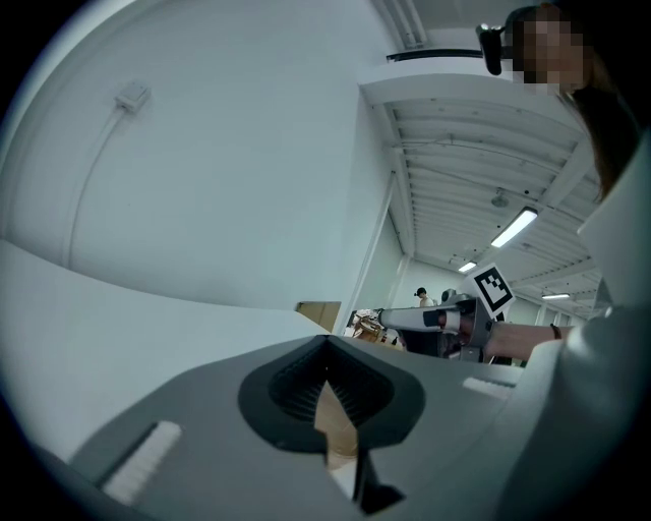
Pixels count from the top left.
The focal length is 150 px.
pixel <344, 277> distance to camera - 140.4 cm
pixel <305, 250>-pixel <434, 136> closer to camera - pixel <305, 250>
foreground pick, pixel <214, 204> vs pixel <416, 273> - pixel <214, 204>
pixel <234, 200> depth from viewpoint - 50.9 cm
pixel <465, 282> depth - 16.4 cm
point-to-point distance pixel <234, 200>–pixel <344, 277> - 110.6 cm
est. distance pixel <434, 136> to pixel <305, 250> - 182.0 cm
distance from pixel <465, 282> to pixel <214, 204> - 68.6 cm
